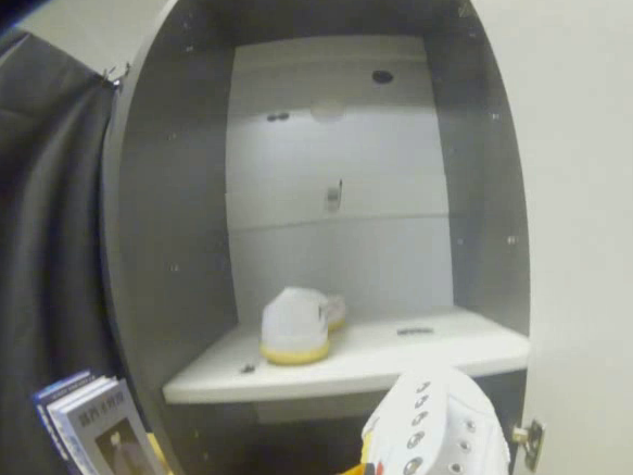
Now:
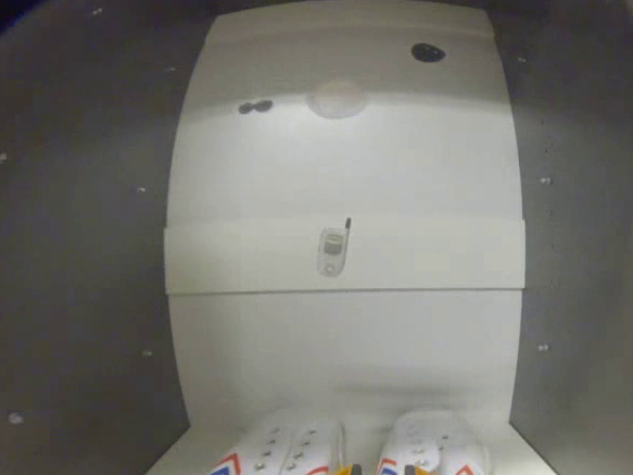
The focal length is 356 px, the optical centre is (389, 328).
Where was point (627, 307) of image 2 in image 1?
[488, 204]
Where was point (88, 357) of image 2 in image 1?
[199, 252]
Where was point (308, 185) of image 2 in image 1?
[315, 163]
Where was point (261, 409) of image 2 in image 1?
hidden
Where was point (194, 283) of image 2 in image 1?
[245, 222]
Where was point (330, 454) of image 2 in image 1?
[340, 315]
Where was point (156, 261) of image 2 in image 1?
[222, 210]
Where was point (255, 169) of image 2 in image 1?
[282, 154]
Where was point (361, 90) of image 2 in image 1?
[341, 104]
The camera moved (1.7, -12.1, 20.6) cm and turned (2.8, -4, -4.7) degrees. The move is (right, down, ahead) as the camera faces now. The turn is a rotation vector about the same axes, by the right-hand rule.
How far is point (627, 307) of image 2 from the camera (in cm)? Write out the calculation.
Same point in image 1: (488, 204)
Lens distortion: too large to triangulate
Depth by eye ≈ 17.1 cm
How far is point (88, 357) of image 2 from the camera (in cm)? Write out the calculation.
Same point in image 1: (199, 252)
Lens distortion: too large to triangulate
Depth by eye ≈ 17.5 cm
